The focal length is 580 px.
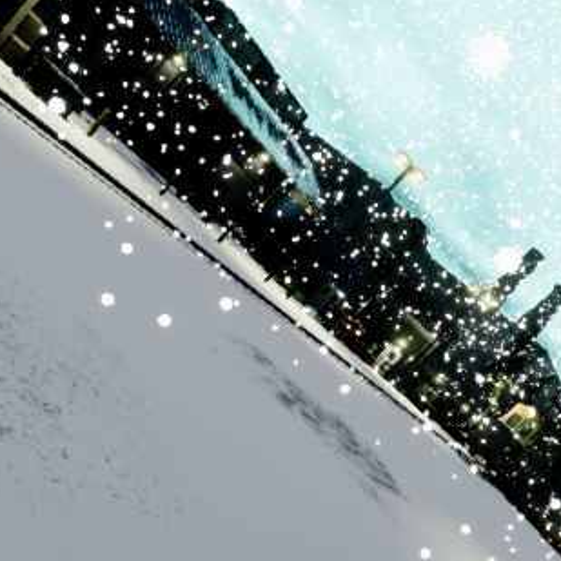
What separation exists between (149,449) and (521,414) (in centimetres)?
5886

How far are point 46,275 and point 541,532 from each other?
56588 millimetres

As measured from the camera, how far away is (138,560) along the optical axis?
439cm

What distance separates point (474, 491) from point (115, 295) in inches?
1085

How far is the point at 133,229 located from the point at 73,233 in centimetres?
493

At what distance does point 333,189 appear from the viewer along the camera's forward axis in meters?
46.1

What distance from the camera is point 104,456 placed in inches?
216

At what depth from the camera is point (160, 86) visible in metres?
39.6

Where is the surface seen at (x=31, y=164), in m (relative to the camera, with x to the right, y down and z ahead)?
(-5.29, -2.37, 13.46)

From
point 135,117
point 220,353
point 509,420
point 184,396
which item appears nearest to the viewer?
point 184,396

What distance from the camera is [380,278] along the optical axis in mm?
47937

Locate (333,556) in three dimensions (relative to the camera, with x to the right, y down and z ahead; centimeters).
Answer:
(74, 389, 764)

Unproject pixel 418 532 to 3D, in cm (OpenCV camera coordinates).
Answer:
(322, 588, 1259)

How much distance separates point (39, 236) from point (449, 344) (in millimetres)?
55863

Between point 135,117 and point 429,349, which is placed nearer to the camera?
point 135,117

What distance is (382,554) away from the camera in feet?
30.5

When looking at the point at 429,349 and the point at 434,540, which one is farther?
the point at 429,349

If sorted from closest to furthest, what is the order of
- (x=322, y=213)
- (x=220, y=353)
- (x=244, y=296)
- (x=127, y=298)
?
(x=127, y=298) → (x=220, y=353) → (x=244, y=296) → (x=322, y=213)

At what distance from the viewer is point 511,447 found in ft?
142

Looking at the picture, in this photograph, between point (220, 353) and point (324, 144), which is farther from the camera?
point (324, 144)

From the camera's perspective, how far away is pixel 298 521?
305 inches

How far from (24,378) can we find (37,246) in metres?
4.01

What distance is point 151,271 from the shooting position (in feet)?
45.2
